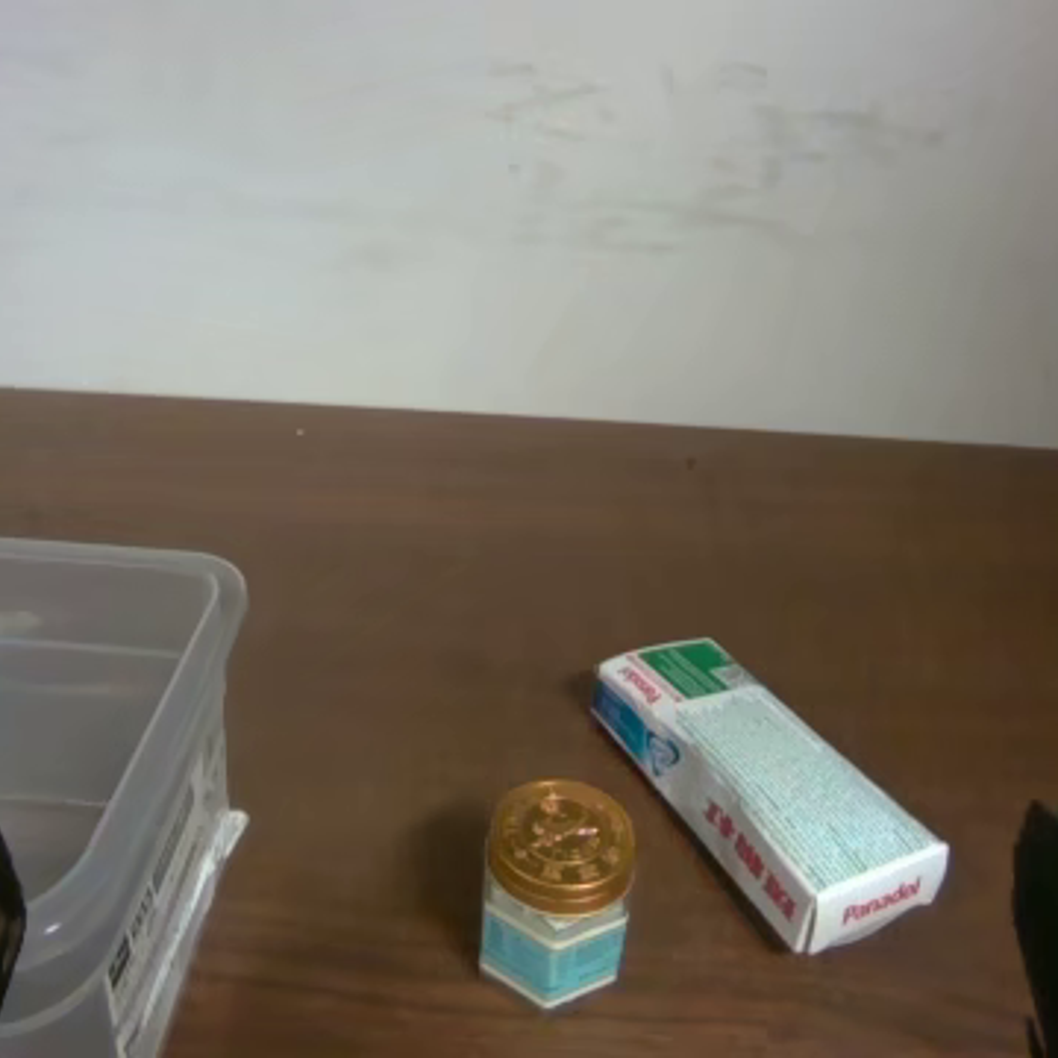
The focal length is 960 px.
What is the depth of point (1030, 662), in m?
0.418
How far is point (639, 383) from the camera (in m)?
0.612
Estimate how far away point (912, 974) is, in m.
0.279
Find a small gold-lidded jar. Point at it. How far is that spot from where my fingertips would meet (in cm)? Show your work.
Where the fingertips would meet: pixel (474, 876), depth ≈ 9.5 cm
Small gold-lidded jar: pixel (559, 847), depth ≈ 24.8 cm
Forward = object depth - fingertip depth = 24.8 - 9.5 = 15.3 cm
Right of the fingertips ≈ 2.2 cm
Down from the fingertips ≈ 4.9 cm
Straight-line distance = sqrt(forward^2 + right^2 + down^2) = sqrt(15.3^2 + 2.2^2 + 4.9^2) = 16.2 cm
